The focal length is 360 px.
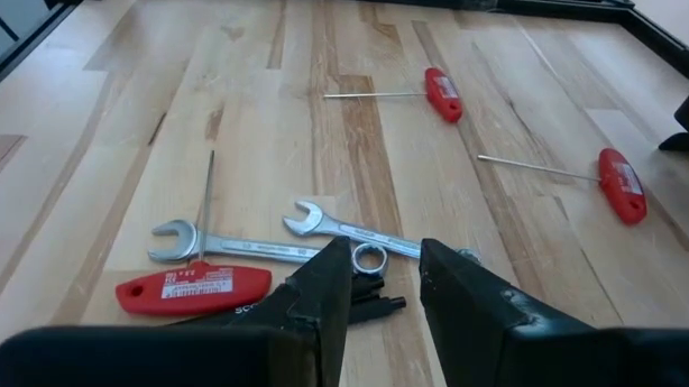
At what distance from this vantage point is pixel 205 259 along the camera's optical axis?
214mm

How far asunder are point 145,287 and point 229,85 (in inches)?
8.03

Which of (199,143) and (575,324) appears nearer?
(575,324)

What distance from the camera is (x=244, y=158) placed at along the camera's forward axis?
0.27 meters

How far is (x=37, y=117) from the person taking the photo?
11.00 inches

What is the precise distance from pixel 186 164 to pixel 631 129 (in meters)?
0.41

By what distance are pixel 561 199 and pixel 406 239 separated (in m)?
0.14

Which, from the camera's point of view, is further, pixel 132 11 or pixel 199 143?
pixel 132 11

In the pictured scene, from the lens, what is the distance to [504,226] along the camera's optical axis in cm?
25.3

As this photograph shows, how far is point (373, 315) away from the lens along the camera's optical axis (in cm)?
19.5

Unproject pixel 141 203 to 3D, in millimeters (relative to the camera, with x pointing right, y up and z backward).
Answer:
(-131, -7, -237)

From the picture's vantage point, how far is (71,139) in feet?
0.88

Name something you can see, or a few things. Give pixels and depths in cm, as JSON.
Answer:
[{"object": "counter", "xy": [135, 157], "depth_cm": 26.2}]

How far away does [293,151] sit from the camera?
0.923 feet

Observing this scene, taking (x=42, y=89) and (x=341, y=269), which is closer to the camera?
(x=341, y=269)

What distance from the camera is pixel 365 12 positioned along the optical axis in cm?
45.8

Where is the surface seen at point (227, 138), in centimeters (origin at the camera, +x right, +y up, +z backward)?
(-9.1, 4.3, -28.4)

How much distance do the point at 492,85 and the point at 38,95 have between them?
0.41 m
